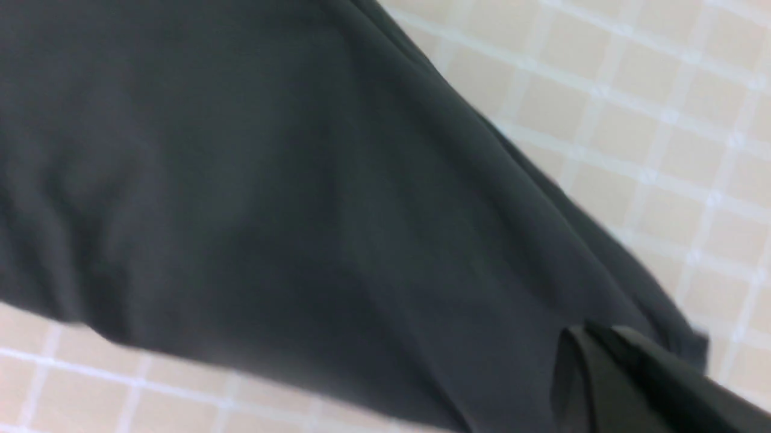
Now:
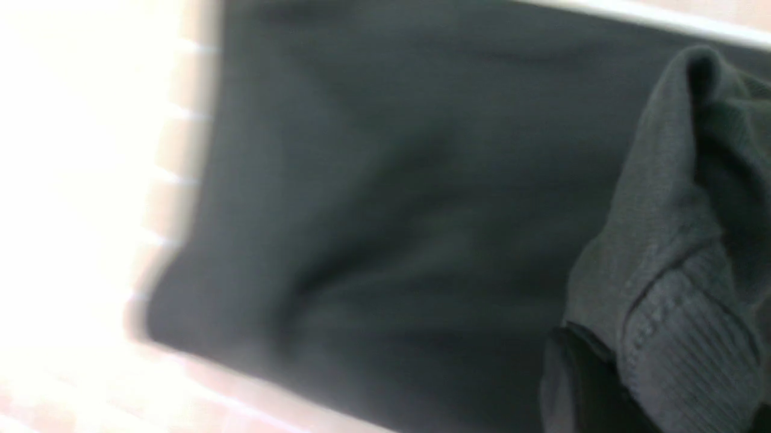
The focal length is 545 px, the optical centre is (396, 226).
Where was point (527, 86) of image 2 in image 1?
out of view
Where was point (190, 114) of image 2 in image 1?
out of view
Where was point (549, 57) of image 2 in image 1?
out of view
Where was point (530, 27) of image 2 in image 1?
out of view
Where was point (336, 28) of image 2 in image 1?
out of view
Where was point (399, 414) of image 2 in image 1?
out of view
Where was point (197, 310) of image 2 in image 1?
out of view
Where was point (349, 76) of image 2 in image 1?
out of view
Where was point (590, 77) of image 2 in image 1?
out of view
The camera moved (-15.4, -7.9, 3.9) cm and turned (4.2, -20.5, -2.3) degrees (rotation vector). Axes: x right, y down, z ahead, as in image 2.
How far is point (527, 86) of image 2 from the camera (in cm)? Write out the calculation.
In image 1: out of view, so can't triangulate
Depth by eye ≈ 28.6 cm
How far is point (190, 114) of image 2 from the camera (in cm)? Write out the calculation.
In image 1: out of view, so can't triangulate
Depth by eye ≈ 32.6 cm
